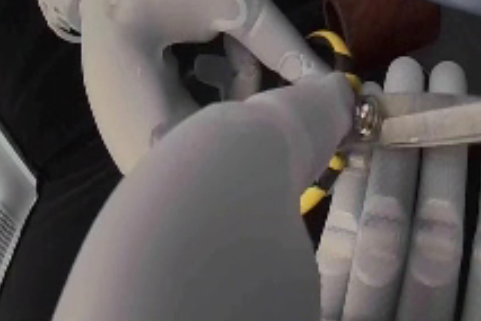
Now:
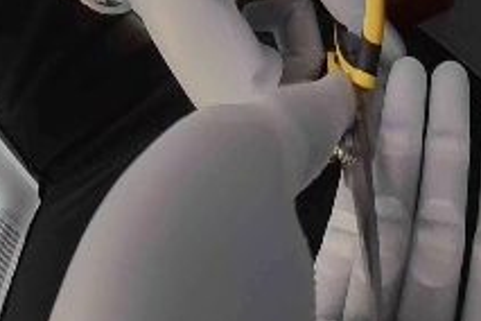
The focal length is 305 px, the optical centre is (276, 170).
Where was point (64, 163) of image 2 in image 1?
[62, 162]
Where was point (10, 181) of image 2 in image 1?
[8, 175]
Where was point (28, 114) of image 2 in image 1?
[29, 110]
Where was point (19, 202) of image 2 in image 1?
[16, 196]
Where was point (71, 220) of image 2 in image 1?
[66, 218]
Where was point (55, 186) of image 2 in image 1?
[52, 183]
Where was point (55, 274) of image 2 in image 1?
[48, 270]
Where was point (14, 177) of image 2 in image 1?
[13, 171]
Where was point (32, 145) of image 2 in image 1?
[32, 141]
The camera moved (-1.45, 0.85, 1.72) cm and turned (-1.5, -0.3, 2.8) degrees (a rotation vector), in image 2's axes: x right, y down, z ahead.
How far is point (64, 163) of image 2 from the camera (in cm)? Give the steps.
Same point in image 1: (62, 162)
Lens distortion: too large to triangulate
Estimated depth ≈ 132.0 cm
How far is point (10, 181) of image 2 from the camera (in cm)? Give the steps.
Same point in image 1: (8, 175)
Lens distortion: too large to triangulate
Estimated depth ≈ 116.8 cm
